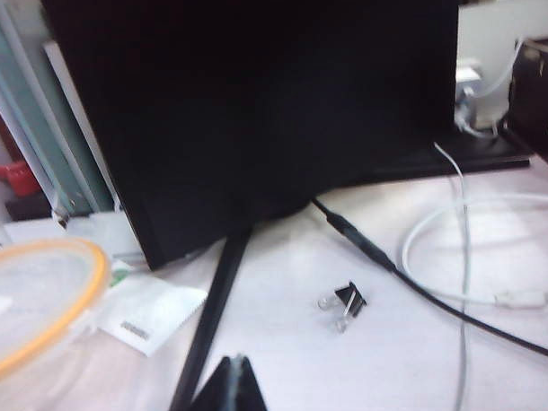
The distance from the camera to the surface at (x=275, y=393) comes out to 27.0 centimetres.
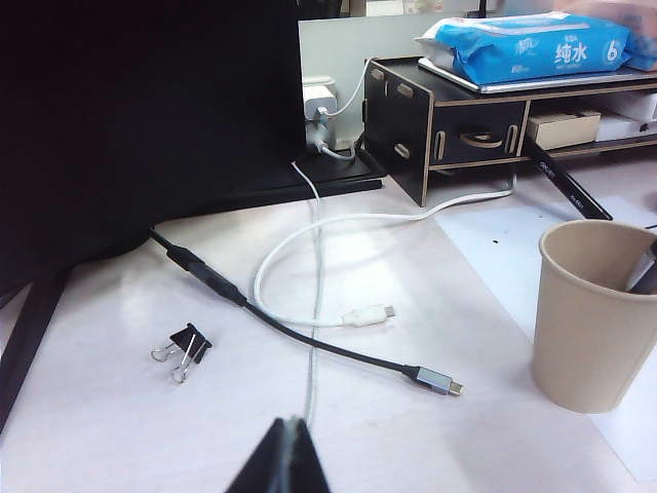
The distance from the camera to the surface at (x=158, y=412) comes out to 27.9 centimetres.
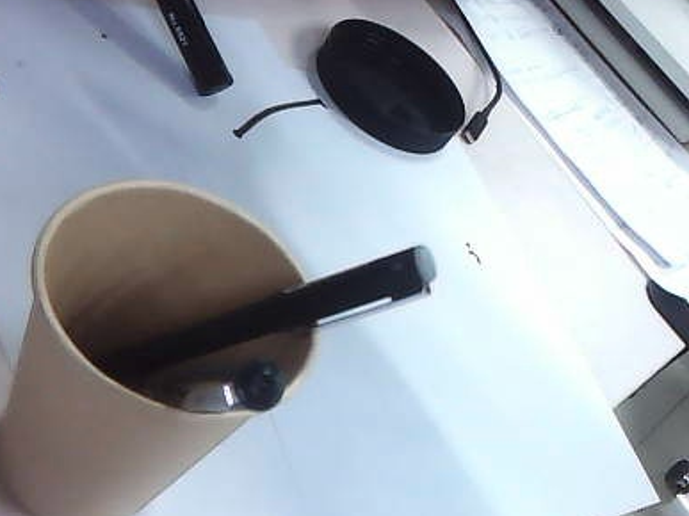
The distance from the camera to the surface at (x=559, y=292) comes out to 48.1 centimetres.
